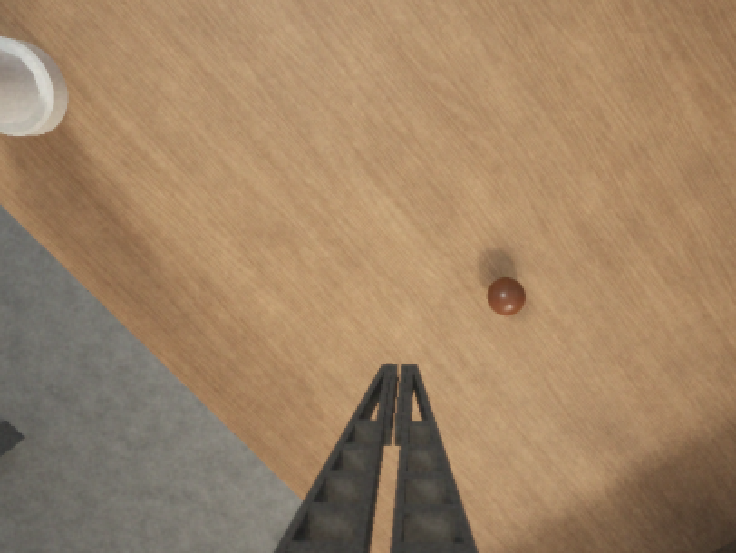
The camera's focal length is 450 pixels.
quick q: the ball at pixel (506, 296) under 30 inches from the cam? yes
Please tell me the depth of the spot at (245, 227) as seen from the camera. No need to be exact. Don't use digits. nineteen inches
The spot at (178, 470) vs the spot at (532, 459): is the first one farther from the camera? yes
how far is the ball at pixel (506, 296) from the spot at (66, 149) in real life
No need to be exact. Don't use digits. nineteen inches
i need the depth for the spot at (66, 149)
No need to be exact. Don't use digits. nineteen inches
